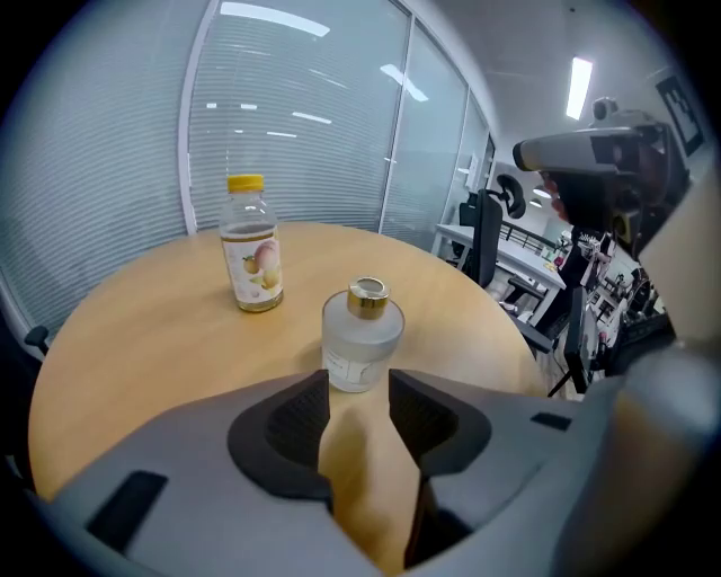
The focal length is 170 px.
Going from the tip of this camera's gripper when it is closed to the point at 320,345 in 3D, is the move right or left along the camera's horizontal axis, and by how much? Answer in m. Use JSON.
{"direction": "left", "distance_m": 0.053}

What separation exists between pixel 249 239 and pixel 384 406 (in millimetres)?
218

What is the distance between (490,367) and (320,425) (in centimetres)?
21.9

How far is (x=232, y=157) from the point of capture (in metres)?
0.46

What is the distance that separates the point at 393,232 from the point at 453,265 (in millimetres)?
1625

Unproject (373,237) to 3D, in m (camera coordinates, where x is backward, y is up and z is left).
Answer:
(-0.622, 0.195, -0.052)

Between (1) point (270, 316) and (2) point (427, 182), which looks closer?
(1) point (270, 316)

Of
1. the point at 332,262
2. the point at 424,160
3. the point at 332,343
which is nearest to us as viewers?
the point at 332,343

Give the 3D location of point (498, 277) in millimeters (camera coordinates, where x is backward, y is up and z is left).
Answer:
(-2573, 205, -2502)

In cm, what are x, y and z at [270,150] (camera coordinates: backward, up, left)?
(-53.6, 56.9, 36.3)

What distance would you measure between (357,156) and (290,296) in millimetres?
925

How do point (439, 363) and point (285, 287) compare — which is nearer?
point (439, 363)

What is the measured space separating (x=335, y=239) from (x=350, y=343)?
0.47 m

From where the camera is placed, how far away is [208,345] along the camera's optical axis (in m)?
0.16

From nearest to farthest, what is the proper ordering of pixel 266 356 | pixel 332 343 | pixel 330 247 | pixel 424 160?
pixel 332 343
pixel 266 356
pixel 330 247
pixel 424 160

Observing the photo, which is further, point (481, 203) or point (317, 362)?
point (481, 203)

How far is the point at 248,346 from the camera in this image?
0.17m

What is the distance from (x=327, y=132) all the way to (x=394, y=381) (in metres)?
0.98

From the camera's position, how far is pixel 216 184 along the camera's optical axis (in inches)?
18.58

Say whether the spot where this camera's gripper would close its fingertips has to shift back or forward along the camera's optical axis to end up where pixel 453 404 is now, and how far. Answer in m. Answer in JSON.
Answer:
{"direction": "back", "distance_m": 0.057}

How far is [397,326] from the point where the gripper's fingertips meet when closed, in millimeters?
35

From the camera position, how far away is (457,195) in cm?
183.2

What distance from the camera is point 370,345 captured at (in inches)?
4.35

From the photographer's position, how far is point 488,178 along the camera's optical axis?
2.55 m

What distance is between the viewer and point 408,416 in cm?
7.6

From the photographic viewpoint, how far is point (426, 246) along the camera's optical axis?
6.069 feet

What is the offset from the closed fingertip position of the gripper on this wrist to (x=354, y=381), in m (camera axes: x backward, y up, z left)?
(-0.022, -0.024, 0.012)
